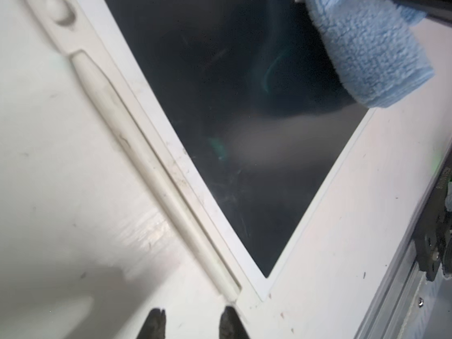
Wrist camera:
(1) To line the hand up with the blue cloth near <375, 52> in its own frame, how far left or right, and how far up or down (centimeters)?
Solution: Aligning the claw with the blue cloth near <375, 52> in the tool frame takes 9.6 cm right and 7.3 cm up.
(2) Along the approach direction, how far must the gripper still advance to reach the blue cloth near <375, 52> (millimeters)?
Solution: The gripper's remaining advance to be level with the blue cloth near <375, 52> is 91 mm.
